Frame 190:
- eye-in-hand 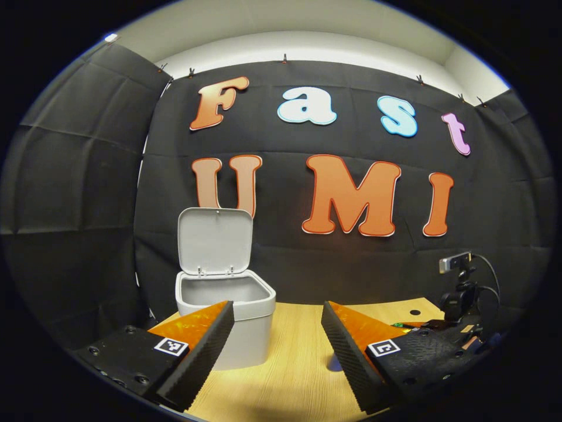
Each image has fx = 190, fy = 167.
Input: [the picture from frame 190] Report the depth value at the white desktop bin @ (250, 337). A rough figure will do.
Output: 34 centimetres
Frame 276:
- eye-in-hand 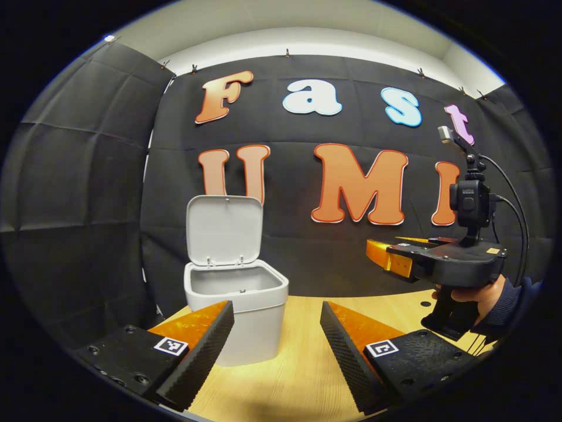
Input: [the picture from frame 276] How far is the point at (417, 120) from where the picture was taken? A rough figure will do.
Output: 53 centimetres
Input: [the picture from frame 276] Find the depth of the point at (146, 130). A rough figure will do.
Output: 68 centimetres
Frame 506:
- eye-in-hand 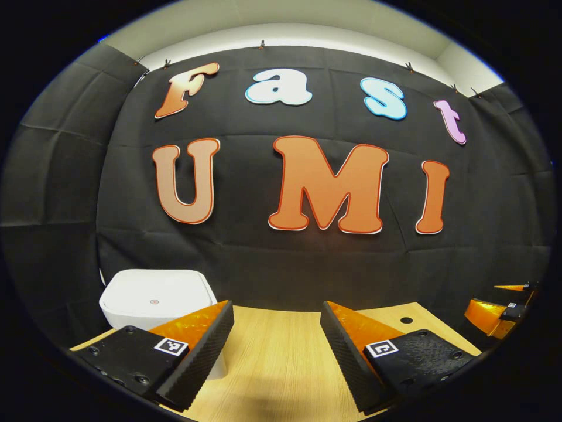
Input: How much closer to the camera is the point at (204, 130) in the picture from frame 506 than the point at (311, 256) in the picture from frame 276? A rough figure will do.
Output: 16 centimetres
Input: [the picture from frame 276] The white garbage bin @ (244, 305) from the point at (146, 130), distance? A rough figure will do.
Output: 97 centimetres
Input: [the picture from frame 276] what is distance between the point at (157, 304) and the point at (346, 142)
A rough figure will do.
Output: 129 centimetres
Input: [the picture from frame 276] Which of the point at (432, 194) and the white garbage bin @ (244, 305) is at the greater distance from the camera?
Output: the point at (432, 194)
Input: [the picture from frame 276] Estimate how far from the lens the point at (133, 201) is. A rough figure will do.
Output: 66 centimetres
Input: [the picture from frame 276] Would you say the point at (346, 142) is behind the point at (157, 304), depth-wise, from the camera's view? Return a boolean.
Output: false
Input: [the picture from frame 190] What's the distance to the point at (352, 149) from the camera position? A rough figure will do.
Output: 64 centimetres
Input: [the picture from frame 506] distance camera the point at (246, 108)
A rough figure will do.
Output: 56 centimetres
